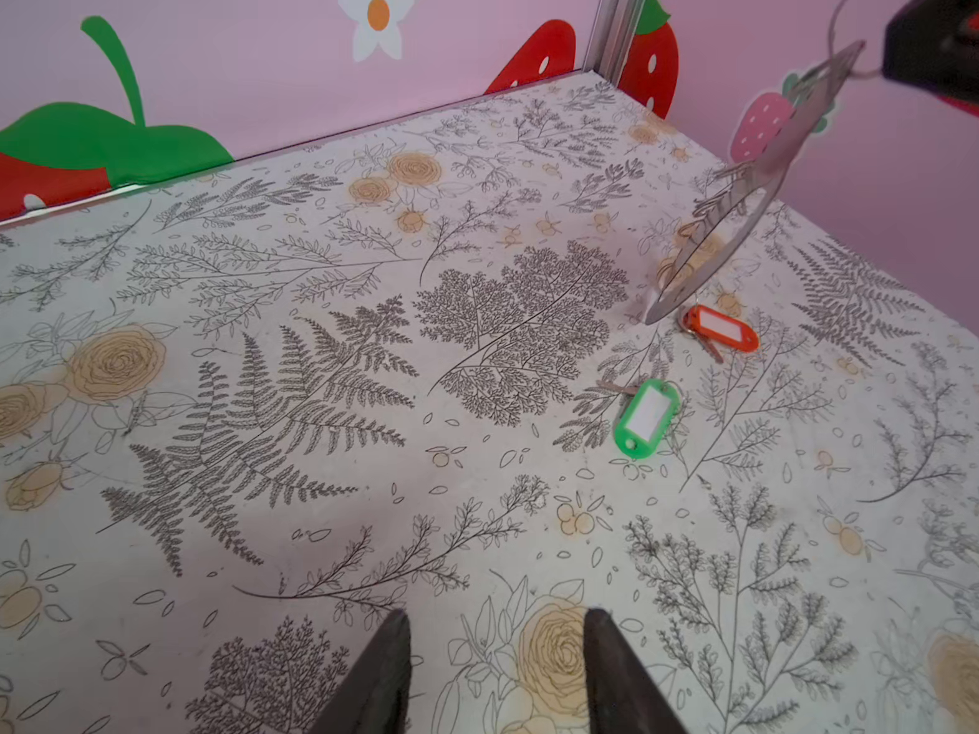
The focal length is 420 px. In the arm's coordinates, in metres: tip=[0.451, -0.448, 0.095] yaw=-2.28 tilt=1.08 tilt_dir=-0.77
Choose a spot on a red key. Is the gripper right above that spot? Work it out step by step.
Red key: pixel (722, 336)
Where the gripper would land: (470, 663)
Error right in the image ≈ 0.152 m
Error up in the image ≈ 0.164 m
Image right, in the arm's axes = (cos(yaw), sin(yaw)) = (cos(-2.28), sin(-2.28)) = (-0.651, -0.759)
Image up, in the arm's axes = (-sin(yaw), cos(yaw)) = (0.759, -0.651)
Move = error right × image right + error up × image up = 0.152 × (-0.651, -0.759) + 0.164 × (0.759, -0.651) = (0.026, -0.222) m
Target = tip + move = (0.451, -0.448) + (0.026, -0.222) = (0.477, -0.670) m
Length of the move = √(0.026² + (-0.222)²) = 0.224 m
Lined up (within 0.02 m)? 0.224 ≥ 0.02, so no
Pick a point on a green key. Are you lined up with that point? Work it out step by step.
Green key: pixel (647, 420)
Where the gripper would land: (470, 663)
Error right in the image ≈ 0.090 m
Error up in the image ≈ 0.102 m
Image right, in the arm's axes = (cos(yaw), sin(yaw)) = (cos(-2.28), sin(-2.28)) = (-0.651, -0.759)
Image up, in the arm's axes = (-sin(yaw), cos(yaw)) = (0.759, -0.651)
Move = error right × image right + error up × image up = 0.090 × (-0.651, -0.759) + 0.102 × (0.759, -0.651) = (0.019, -0.135) m
Target = tip + move = (0.451, -0.448) + (0.019, -0.135) = (0.470, -0.583) m
Length of the move = √(0.019² + (-0.135)²) = 0.136 m
Lined up (within 0.02 m)? 0.136 ≥ 0.02, so no
